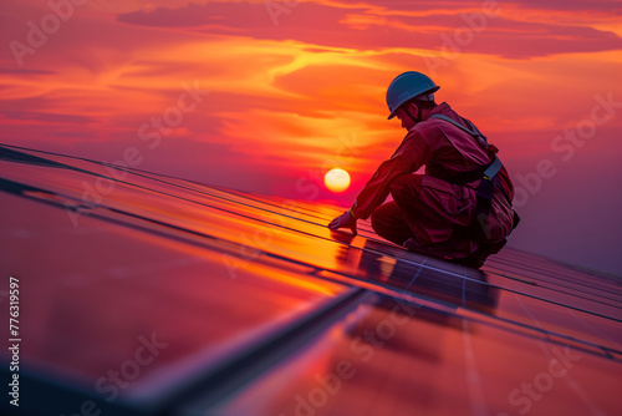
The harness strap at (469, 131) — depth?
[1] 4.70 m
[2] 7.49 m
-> 1
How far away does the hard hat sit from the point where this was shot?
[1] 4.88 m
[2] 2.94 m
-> 1
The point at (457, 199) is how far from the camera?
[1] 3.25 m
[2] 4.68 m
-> 2
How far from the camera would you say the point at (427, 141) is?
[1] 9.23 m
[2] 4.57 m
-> 2
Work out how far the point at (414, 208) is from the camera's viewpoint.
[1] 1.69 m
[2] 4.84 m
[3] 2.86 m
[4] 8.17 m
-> 2
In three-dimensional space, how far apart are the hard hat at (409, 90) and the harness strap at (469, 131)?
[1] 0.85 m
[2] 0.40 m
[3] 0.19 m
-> 2
